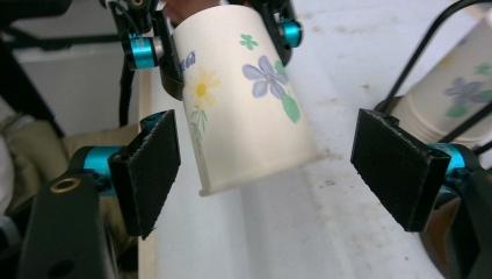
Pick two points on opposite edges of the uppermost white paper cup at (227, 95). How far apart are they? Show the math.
Physical span ~ 5.4 cm
Edges: (186, 109), (286, 76)
Apparent span = sqrt((286 - 186)**2 + (109 - 76)**2) = 105 px
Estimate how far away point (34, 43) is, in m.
1.278
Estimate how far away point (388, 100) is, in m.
0.250
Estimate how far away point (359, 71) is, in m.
0.323
